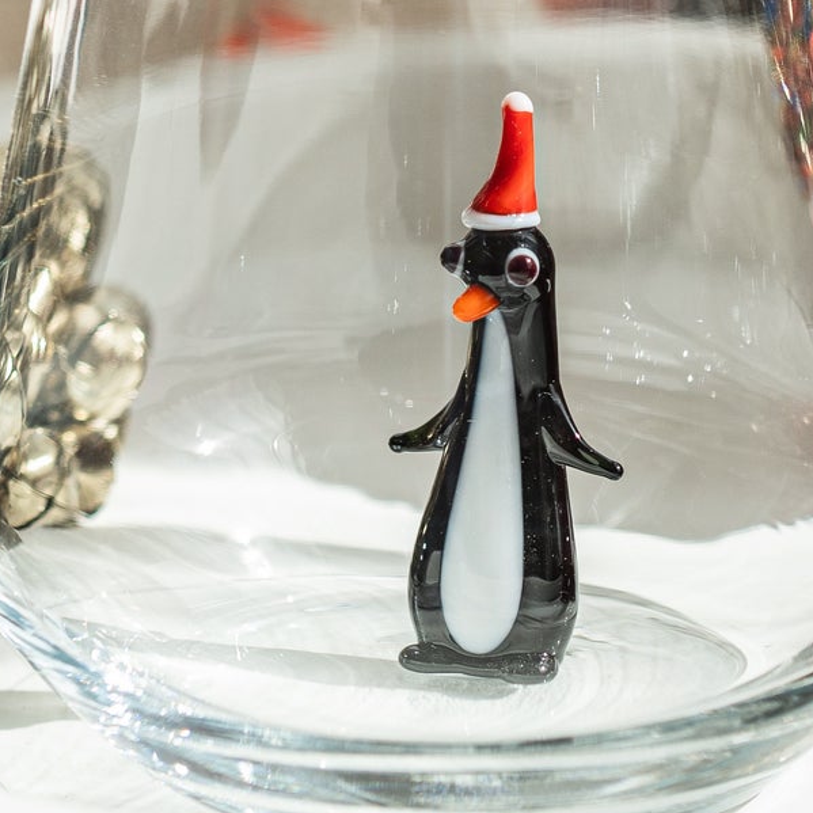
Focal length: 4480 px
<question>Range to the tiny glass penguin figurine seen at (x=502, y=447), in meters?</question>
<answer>Estimated at 0.416 m.</answer>
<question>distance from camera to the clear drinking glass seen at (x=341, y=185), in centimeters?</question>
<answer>Depth: 40.6 cm.</answer>
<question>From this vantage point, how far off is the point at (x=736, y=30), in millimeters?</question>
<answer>About 395 mm from the camera.</answer>
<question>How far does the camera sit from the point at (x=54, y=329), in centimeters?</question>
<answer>I'd estimate 40.7 cm.</answer>
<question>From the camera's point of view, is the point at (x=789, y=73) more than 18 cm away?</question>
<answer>yes</answer>
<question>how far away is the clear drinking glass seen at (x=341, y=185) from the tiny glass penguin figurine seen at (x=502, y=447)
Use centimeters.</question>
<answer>Straight line: 3.1 cm.</answer>
